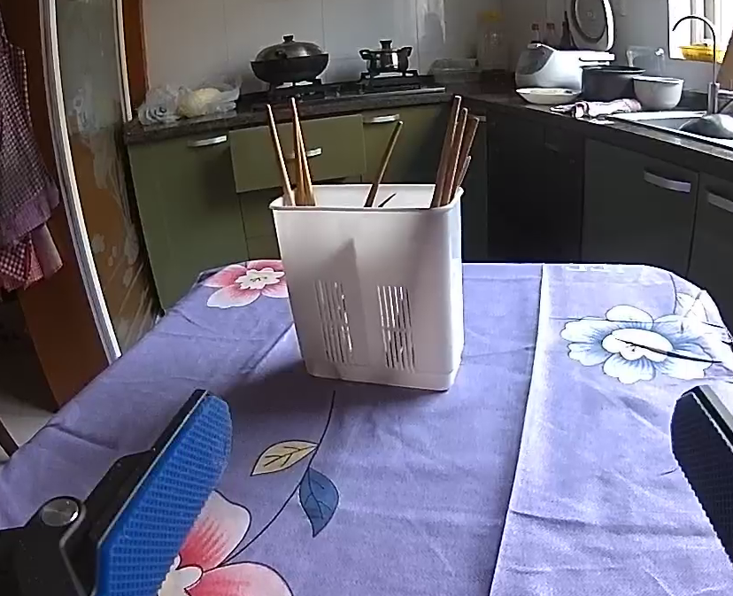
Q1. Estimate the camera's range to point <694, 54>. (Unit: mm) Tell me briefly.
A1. In camera coordinates, point <694, 54> has a depth of 1383 mm.

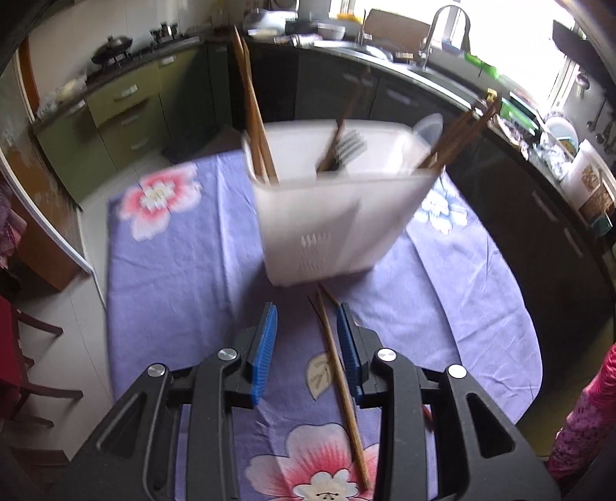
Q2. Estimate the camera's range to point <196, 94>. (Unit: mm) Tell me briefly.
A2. In camera coordinates, point <196, 94> has a depth of 1321 mm.

